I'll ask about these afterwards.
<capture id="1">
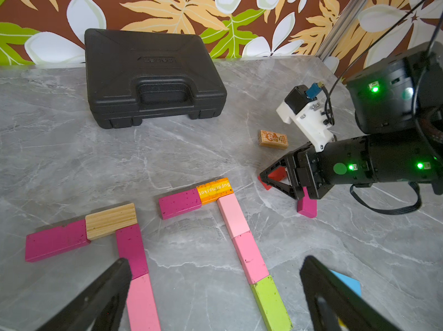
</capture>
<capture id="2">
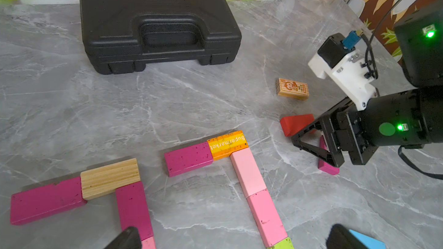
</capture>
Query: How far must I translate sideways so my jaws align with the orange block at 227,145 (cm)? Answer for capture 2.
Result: left: 0.8
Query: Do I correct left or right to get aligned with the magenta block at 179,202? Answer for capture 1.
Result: left
